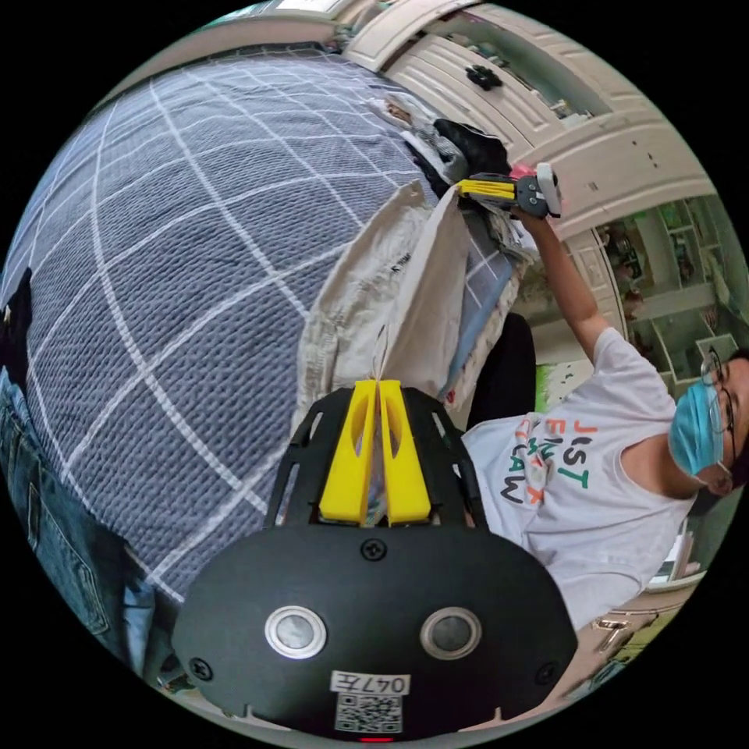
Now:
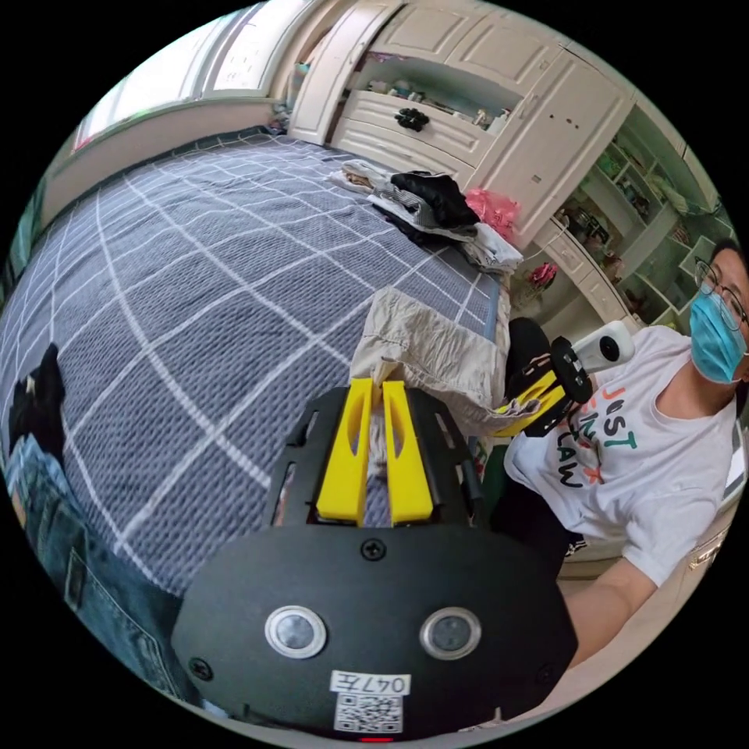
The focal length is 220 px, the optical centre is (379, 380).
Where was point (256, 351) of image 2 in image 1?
[204, 281]
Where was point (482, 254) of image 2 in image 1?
[507, 232]
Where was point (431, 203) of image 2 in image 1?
[469, 158]
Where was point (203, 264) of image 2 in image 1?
[182, 174]
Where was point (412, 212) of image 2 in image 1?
[444, 161]
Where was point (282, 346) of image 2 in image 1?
[233, 279]
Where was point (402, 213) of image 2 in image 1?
[433, 159]
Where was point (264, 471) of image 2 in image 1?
[185, 421]
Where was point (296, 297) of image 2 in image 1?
[270, 222]
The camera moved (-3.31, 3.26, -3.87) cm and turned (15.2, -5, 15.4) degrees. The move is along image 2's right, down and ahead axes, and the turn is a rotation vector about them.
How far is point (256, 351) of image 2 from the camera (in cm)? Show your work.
Match in image 1: (204, 281)
Lens distortion: too large to triangulate
Depth ≈ 24.6 cm
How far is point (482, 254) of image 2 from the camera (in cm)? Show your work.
Match in image 1: (507, 232)
Lens distortion: too large to triangulate
Depth ≈ 67.4 cm
